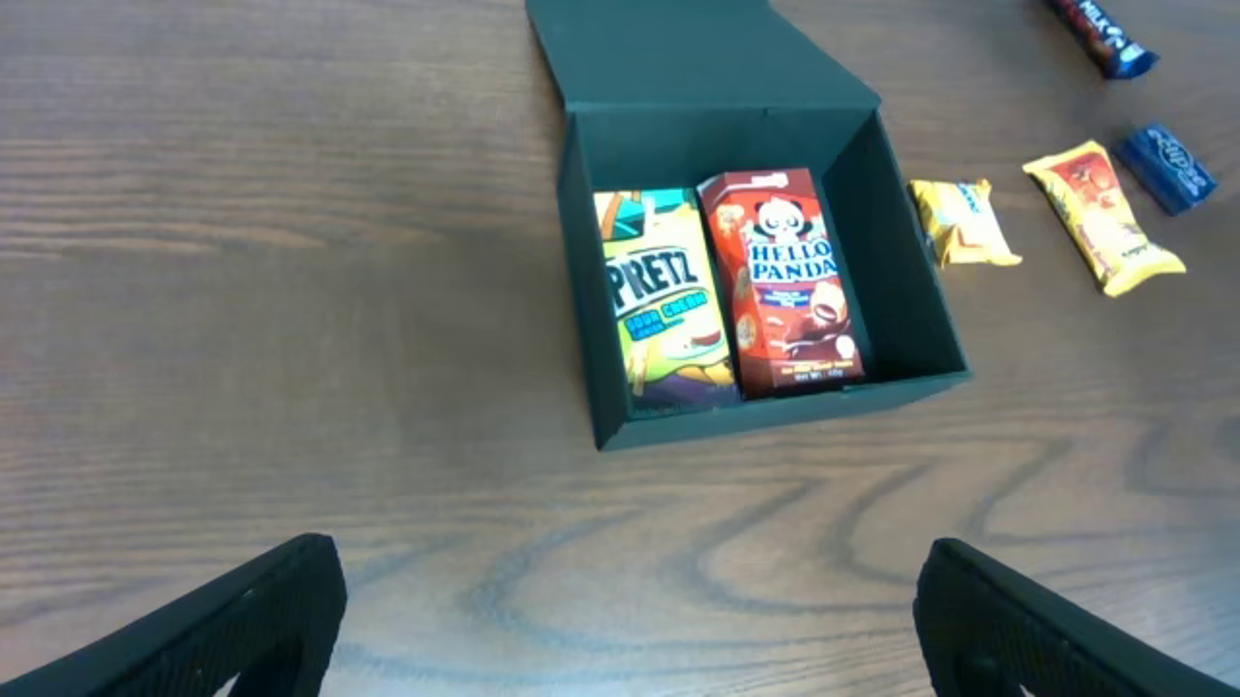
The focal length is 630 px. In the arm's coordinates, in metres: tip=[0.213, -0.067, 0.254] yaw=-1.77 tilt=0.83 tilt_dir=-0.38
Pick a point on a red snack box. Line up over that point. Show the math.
Red snack box: pixel (799, 351)
Going straight down, the gripper lands at: (526, 580)
Offset right in the picture ≈ 0.145 m
Offset up in the picture ≈ 0.125 m
Picture right, in the arm's axes = (cos(yaw), sin(yaw)) = (cos(-1.77), sin(-1.77)) = (-0.198, -0.980)
Picture up, in the arm's axes = (-sin(yaw), cos(yaw)) = (0.980, -0.198)
Move = offset right × picture right + offset up × picture up = 0.145 × (-0.198, -0.980) + 0.125 × (0.980, -0.198) = (0.094, -0.167) m
Goal = tip + move = (0.213, -0.067) + (0.094, -0.167) = (0.307, -0.234) m
Distance to move = √(0.094² + (-0.167)²) = 0.192 m
Lined up already (within 0.02 m)? 0.192 ≥ 0.02, so no
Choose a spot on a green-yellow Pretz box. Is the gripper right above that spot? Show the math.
Green-yellow Pretz box: pixel (661, 281)
Going straight down, the gripper lands at: (526, 580)
Offset right in the picture ≈ 0.068 m
Offset up in the picture ≈ 0.169 m
Picture right, in the arm's axes = (cos(yaw), sin(yaw)) = (cos(-1.77), sin(-1.77)) = (-0.198, -0.980)
Picture up, in the arm's axes = (-sin(yaw), cos(yaw)) = (0.980, -0.198)
Move = offset right × picture right + offset up × picture up = 0.068 × (-0.198, -0.980) + 0.169 × (0.980, -0.198) = (0.152, -0.100) m
Goal = tip + move = (0.213, -0.067) + (0.152, -0.100) = (0.365, -0.167) m
Distance to move = √(0.152² + (-0.100)²) = 0.182 m
Lined up (within 0.02 m)? 0.182 ≥ 0.02, so no
